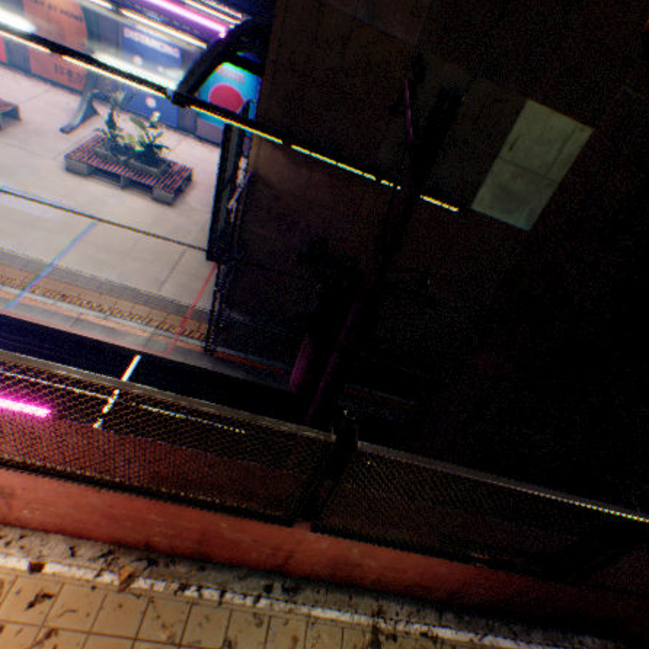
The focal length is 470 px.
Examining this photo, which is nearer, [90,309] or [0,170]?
[90,309]

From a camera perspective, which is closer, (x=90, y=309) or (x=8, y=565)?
(x=8, y=565)

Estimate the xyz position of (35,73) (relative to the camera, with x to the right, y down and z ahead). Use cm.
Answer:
(-1316, -1145, 2481)

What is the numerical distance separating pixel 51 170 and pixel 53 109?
5512 millimetres

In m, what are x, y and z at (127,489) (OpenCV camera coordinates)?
(-1.44, 1.24, 3.54)

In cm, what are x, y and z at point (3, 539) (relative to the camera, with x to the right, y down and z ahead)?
(-265, 182, 407)

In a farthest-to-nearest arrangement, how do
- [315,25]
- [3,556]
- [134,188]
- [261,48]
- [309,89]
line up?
[134,188]
[261,48]
[309,89]
[315,25]
[3,556]

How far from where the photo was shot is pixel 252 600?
4140mm

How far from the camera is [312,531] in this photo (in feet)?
12.4

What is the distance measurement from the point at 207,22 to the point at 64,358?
54.0 ft

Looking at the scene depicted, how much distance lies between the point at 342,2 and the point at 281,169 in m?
4.09

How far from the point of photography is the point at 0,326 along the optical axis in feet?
46.3

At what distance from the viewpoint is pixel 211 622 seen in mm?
3936

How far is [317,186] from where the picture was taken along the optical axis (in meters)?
13.7

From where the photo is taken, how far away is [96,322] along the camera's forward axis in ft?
47.5

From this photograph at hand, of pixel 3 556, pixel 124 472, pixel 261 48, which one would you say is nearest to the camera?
pixel 124 472

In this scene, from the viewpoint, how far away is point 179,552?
4.22 m

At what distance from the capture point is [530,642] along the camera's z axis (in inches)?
173

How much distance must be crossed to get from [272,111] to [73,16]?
52.7 ft

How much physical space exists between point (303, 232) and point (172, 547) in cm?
1149

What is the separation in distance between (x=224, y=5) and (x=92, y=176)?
8.08 meters

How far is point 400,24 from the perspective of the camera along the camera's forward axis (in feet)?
36.7

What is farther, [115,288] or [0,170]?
[0,170]
